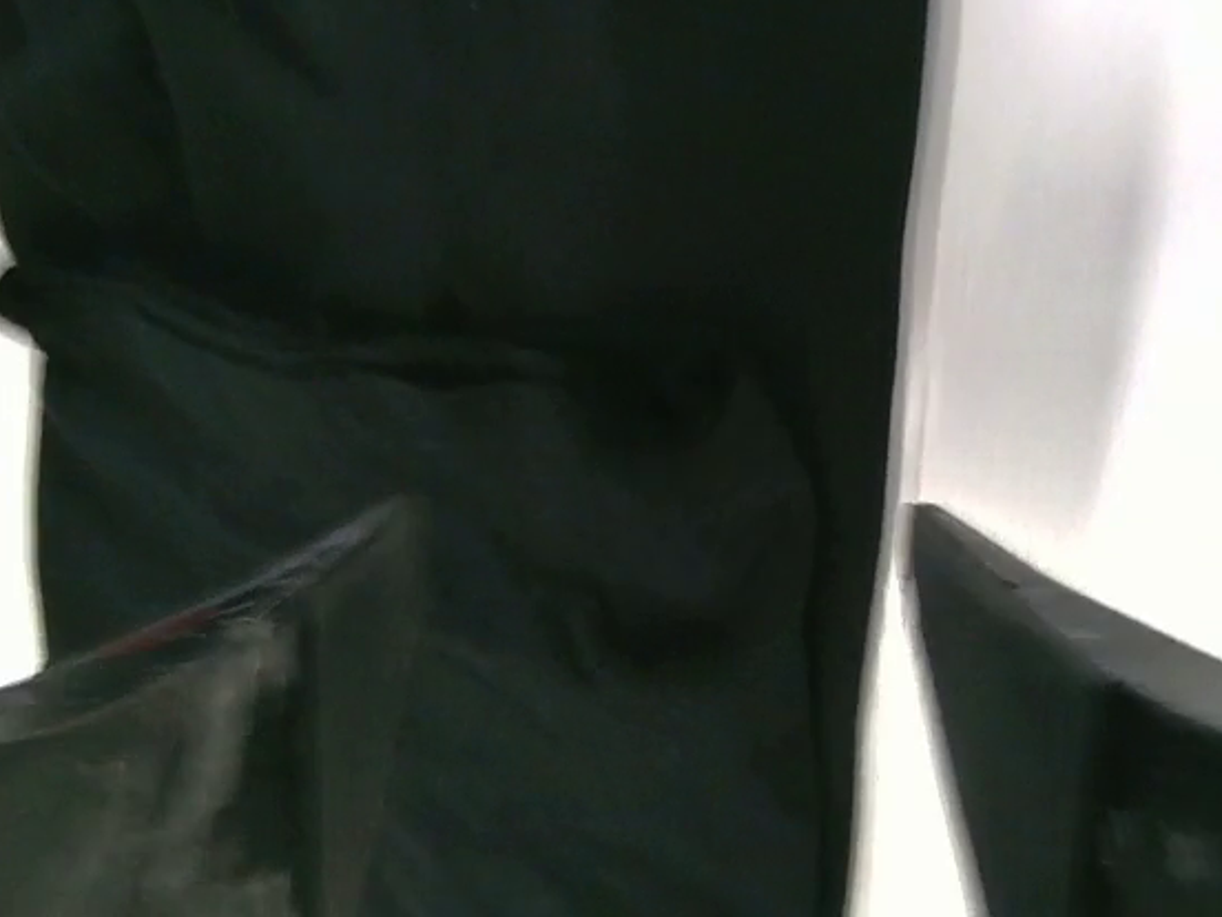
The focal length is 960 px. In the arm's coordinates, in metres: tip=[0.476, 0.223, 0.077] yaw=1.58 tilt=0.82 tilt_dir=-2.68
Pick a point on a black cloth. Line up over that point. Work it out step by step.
Black cloth: pixel (459, 107)
Where the gripper would land: (752, 469)
Gap right in the picture ~ -0.066 m
Gap up in the picture ~ 0.072 m
Picture right, in the arm's axes = (cos(yaw), sin(yaw)) = (cos(1.58), sin(1.58)) = (-0.009, 1.000)
Picture up, in the arm's axes = (-sin(yaw), cos(yaw)) = (-1.000, -0.009)
Move = gap right * picture right + gap up * picture up = -0.066 * (-0.009, 1.000) + 0.072 * (-1.000, -0.009) = (-0.071, -0.067) m
Target = tip + move = (0.476, 0.223) + (-0.071, -0.067) = (0.405, 0.156) m
Length of the move = sqrt((-0.071)**2 + (-0.067)**2) = 0.098 m
Lined up to begin with (within 0.02 m)? 0.098 >= 0.02, so no
